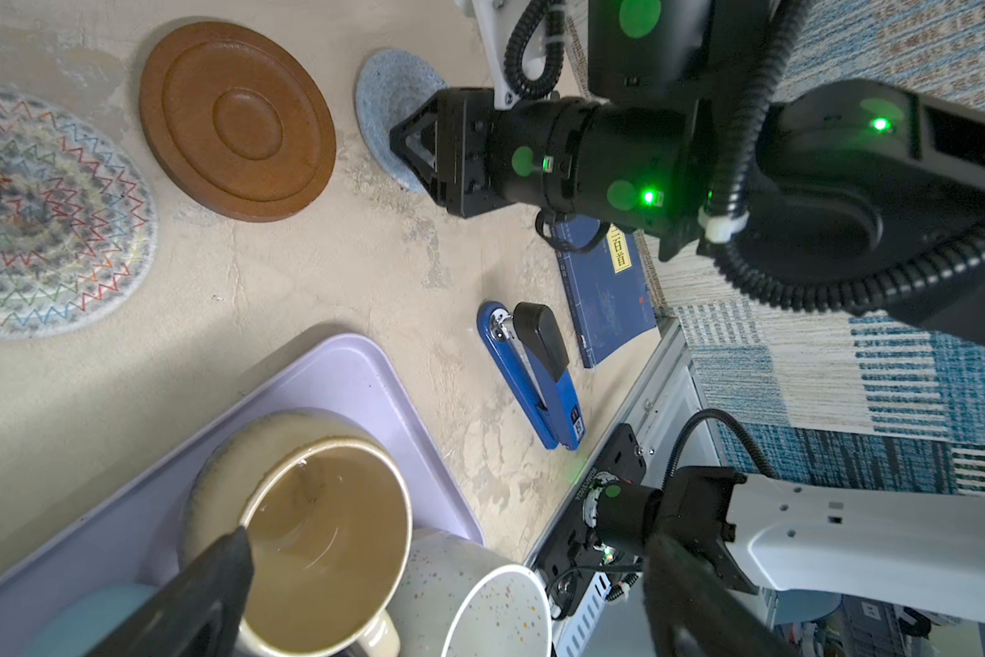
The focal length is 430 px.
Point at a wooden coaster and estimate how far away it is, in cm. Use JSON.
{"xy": [235, 113], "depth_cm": 24.5}
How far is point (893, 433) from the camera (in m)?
0.510
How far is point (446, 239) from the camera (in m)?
0.350
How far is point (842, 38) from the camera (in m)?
0.381
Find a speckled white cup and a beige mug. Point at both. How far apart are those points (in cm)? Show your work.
Speckled white cup: pixel (484, 614), depth ≈ 26.4 cm
Beige mug: pixel (324, 540), depth ≈ 22.8 cm
Offset in the image plane ≈ 10.7 cm
Depth offset = 26.4 − 22.8 = 3.6 cm
Distance = √(offset in the image plane² + depth offset²) = √(10.7² + 3.6²) = 11.3 cm
